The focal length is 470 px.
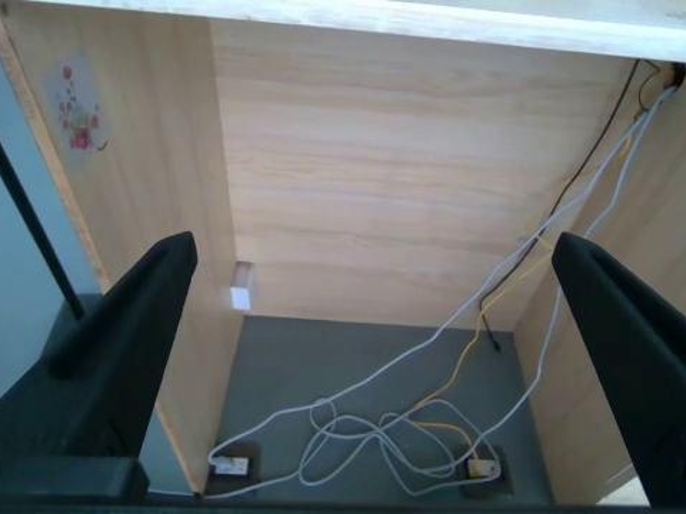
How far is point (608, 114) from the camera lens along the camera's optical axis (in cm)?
87.0

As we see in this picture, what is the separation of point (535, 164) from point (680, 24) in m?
0.677

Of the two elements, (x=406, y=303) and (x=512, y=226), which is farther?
(x=406, y=303)

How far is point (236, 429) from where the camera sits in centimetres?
108.7

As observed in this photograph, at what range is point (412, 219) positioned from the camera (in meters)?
1.049

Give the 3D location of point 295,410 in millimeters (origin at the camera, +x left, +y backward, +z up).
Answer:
(113, -1126, -359)

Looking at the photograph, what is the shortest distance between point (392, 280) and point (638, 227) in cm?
52.5

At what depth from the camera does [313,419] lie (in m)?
1.116

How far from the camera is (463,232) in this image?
1072 mm

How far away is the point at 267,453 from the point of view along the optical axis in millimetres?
1060

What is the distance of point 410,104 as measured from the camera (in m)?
0.866

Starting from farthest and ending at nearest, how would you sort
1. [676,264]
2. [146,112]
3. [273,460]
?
[273,460] > [676,264] > [146,112]

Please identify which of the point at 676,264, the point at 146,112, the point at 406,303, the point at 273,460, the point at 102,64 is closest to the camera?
the point at 102,64

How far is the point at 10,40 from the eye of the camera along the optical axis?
1.095 feet

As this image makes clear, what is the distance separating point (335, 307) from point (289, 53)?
25.64 inches

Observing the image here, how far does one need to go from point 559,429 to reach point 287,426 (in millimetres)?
594

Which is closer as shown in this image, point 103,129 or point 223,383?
point 103,129

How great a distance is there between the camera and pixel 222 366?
1.066 metres

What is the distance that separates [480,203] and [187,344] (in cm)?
63.4

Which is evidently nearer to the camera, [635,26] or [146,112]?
[635,26]

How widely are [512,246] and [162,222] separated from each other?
768mm

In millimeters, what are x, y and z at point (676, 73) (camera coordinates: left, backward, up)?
(-527, -790, 291)

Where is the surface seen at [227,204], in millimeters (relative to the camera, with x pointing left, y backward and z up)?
(235, -1000, 102)
